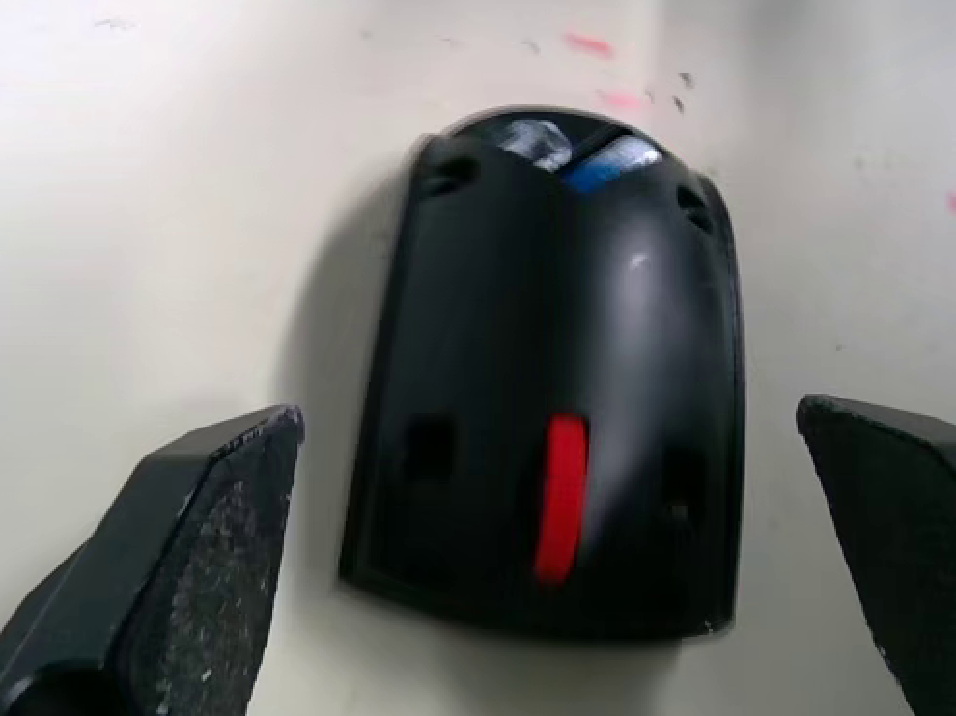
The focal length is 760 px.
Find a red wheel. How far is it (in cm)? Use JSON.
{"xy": [562, 496], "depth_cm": 10.5}
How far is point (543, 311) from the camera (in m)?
0.120
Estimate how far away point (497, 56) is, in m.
0.191
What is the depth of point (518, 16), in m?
0.200
